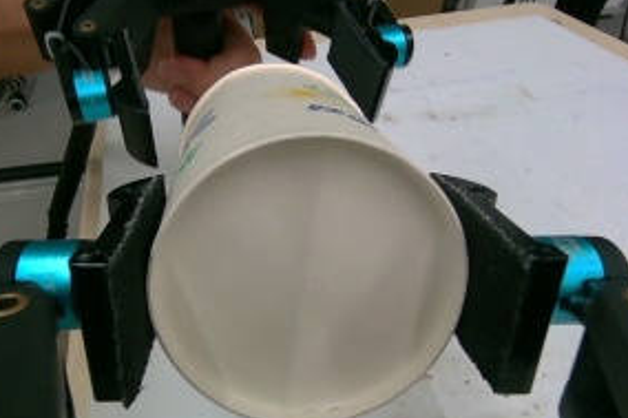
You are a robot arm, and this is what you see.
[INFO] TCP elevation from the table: 13.2 centimeters
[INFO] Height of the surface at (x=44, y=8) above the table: 16.5 centimeters
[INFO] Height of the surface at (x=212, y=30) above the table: 13.2 centimeters
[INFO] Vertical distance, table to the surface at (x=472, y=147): 0.0 centimeters
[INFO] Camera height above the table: 21.4 centimeters
